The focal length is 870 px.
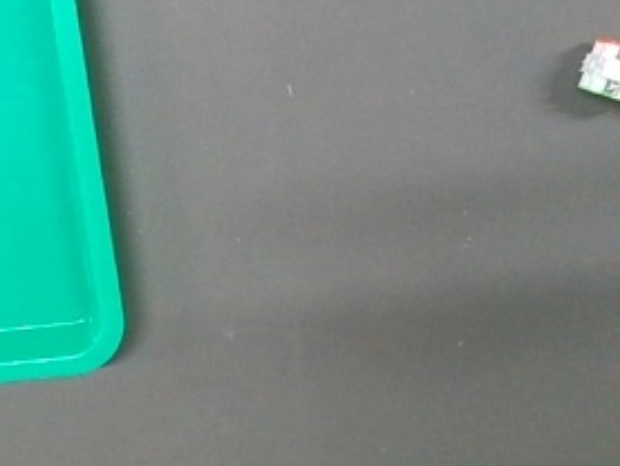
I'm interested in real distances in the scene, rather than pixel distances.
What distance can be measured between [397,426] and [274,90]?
0.774 ft

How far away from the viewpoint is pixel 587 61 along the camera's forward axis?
0.515 m

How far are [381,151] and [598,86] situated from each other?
0.124 m

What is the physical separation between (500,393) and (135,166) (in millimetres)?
277

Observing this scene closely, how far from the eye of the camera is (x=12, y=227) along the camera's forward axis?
1.737ft

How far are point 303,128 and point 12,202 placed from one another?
0.186 m

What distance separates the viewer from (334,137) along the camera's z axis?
1.740ft

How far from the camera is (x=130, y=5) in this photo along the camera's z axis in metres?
0.499

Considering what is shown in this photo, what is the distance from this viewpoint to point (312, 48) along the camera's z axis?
0.515 meters

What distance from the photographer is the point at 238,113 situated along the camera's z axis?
1.711ft

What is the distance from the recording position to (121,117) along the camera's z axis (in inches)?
20.32

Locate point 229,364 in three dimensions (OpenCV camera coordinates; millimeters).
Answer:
(-54, 85, 565)

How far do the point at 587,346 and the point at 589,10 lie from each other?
209 mm

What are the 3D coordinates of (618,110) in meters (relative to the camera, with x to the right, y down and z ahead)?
(0.181, -0.073, 0.540)

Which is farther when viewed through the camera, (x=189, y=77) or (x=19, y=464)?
(x=19, y=464)

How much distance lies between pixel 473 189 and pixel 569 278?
0.085 meters

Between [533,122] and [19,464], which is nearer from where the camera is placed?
[533,122]

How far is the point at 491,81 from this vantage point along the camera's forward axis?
52.9 centimetres

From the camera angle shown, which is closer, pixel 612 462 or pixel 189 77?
pixel 189 77

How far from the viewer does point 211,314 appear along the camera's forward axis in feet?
1.820

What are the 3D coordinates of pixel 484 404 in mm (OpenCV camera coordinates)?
(112, 111, 586)
